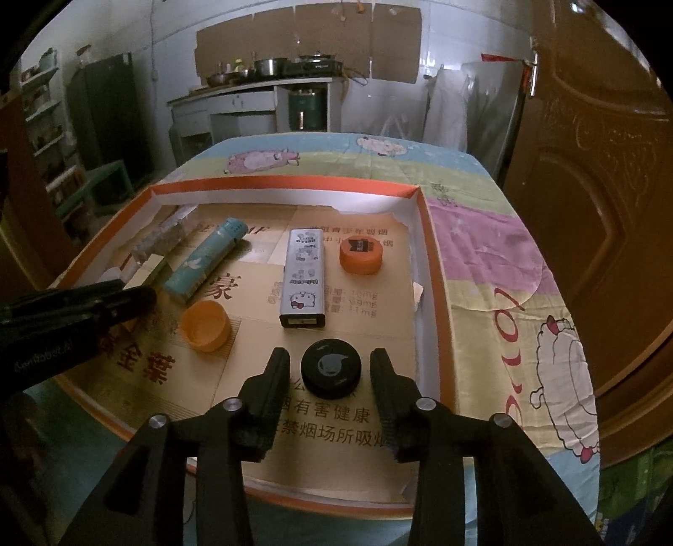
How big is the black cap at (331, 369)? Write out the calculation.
Physical size ≈ 3.0 cm
Opposite edges: (331, 338), (331, 399)
Apparent size = 399 - 338 = 61 px
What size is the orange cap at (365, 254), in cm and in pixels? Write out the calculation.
Physical size ≈ 2.8 cm
Opposite edges: (339, 254), (382, 254)
Apparent size = 382 - 339 = 43 px
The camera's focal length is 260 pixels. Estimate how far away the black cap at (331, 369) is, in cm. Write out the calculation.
Distance = focal length · physical size / apparent size = 260 · 3.0 / 61 = 12.8 cm
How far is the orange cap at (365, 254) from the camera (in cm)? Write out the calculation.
Distance = focal length · physical size / apparent size = 260 · 2.8 / 43 = 16.9 cm
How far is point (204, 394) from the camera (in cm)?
12.0
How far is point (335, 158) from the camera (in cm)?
33.9
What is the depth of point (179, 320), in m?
0.150
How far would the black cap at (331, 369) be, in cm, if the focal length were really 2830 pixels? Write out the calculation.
Distance = focal length · physical size / apparent size = 2830 · 3.0 / 61 = 139.2 cm
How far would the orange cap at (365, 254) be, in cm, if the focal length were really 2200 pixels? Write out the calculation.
Distance = focal length · physical size / apparent size = 2200 · 2.8 / 43 = 143.3 cm
